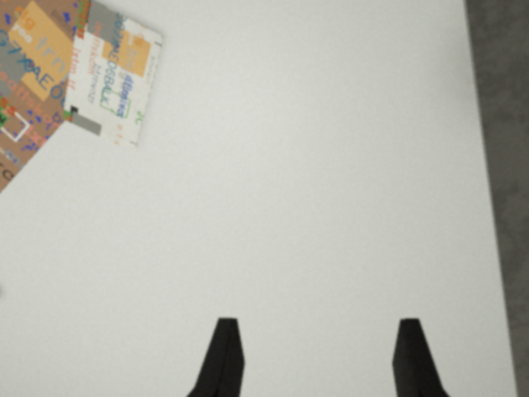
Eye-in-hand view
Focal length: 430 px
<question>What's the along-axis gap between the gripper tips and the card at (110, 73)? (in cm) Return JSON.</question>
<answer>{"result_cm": 22.2}</answer>
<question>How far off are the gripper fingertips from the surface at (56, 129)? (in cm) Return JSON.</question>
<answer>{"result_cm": 29.6}</answer>
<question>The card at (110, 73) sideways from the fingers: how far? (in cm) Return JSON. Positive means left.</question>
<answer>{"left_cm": 14.3}</answer>
